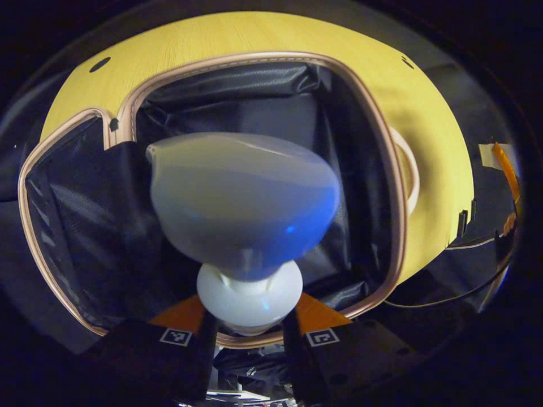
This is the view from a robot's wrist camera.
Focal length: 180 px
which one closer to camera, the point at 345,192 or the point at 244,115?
the point at 244,115
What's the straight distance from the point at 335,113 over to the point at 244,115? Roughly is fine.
95 mm
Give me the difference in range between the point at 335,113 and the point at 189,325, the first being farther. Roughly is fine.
93 mm
